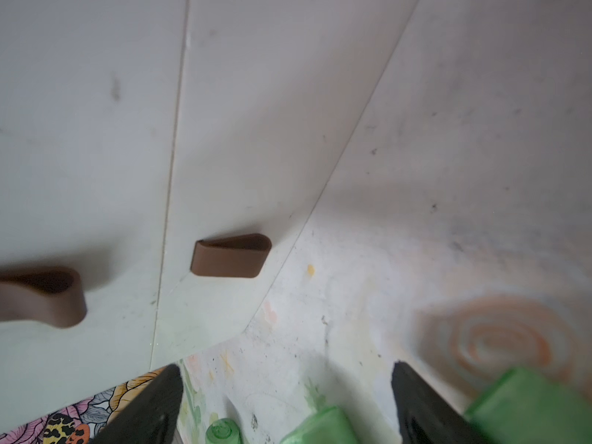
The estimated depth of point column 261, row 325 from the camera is 20.0 cm.
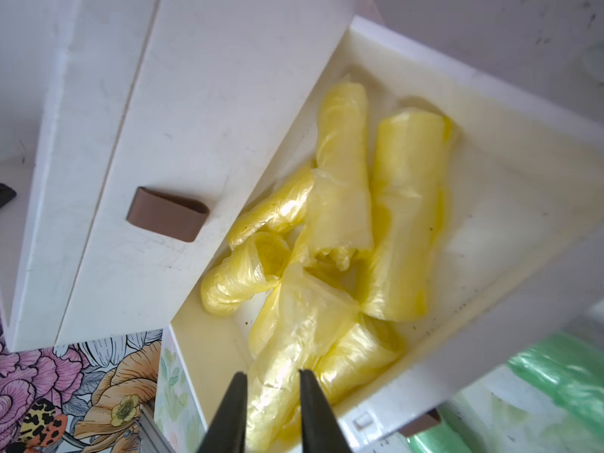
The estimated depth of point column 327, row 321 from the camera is 13.7 cm.
